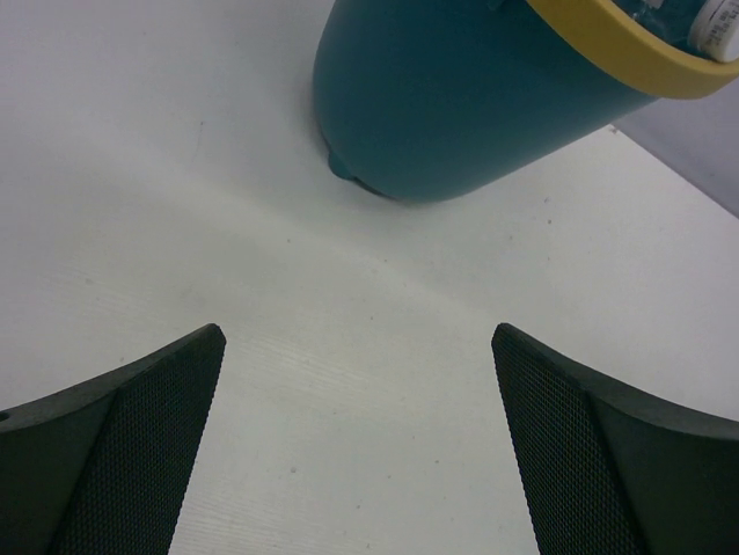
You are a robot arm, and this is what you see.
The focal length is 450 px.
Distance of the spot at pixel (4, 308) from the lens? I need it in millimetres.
About 302 millimetres.
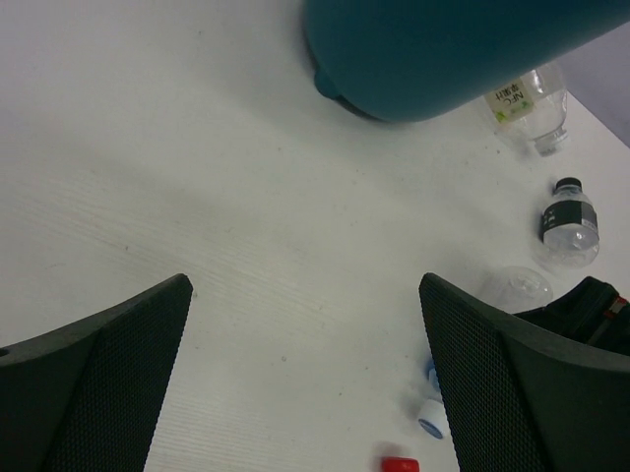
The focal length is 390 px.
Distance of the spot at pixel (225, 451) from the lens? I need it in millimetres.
About 291 millimetres.
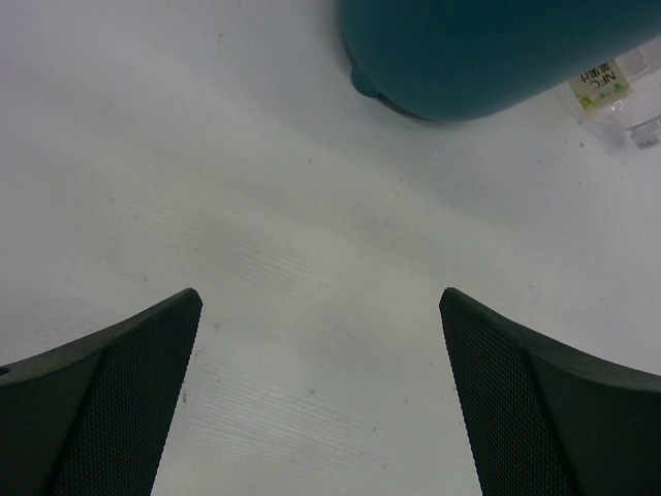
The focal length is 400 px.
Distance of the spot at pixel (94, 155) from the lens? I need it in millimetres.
About 285 millimetres.
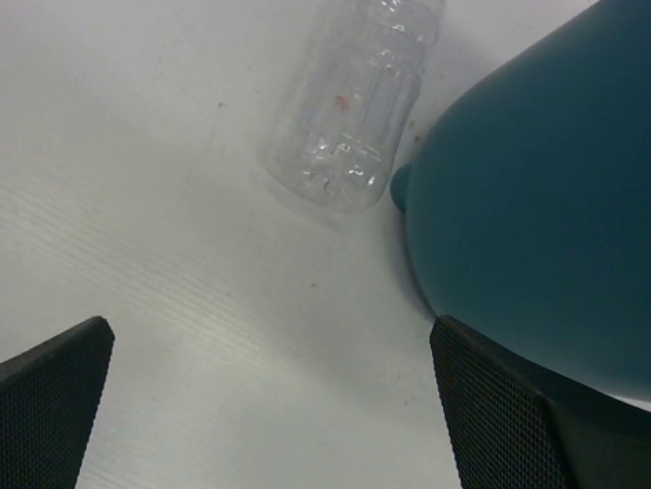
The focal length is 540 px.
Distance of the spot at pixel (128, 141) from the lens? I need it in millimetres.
About 299 millimetres.
